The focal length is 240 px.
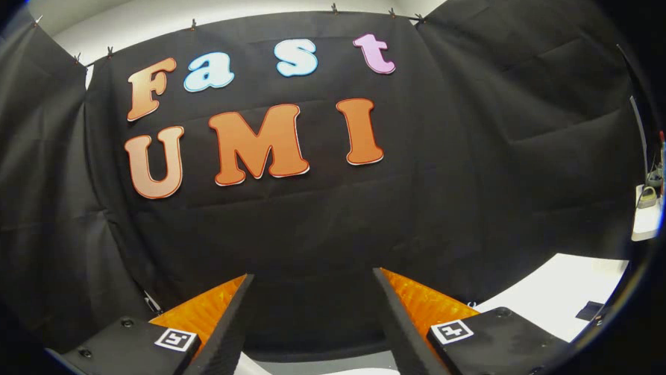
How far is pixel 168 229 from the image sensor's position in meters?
0.868

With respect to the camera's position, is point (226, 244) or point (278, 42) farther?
point (278, 42)

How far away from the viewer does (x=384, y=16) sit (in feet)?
4.166

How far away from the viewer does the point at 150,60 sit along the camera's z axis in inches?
35.47

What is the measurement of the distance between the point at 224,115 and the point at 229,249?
640 millimetres

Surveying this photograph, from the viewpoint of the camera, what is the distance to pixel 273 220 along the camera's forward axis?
2.985 ft

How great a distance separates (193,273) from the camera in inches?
35.16

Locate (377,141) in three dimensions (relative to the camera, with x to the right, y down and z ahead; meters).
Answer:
(0.198, -0.229, 1.039)

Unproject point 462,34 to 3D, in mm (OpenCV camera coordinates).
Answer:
(811, -1025, 1022)

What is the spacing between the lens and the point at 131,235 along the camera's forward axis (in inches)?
33.72

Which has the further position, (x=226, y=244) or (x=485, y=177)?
(x=485, y=177)

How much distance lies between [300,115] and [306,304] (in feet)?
3.025

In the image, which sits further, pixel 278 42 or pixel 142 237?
pixel 278 42

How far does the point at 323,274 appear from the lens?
0.935 metres

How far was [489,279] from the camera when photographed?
103.0 centimetres

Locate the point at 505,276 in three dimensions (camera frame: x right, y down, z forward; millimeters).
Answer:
(920, 546, 965)

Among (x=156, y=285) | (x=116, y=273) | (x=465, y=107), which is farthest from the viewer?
(x=465, y=107)

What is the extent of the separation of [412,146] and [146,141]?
122.3cm

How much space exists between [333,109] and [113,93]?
1.226 metres

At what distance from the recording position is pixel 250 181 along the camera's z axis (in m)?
0.905

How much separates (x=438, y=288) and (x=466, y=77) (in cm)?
125.7

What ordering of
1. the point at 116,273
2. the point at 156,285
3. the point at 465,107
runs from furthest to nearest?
the point at 465,107
the point at 156,285
the point at 116,273

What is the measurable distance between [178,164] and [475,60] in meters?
1.619
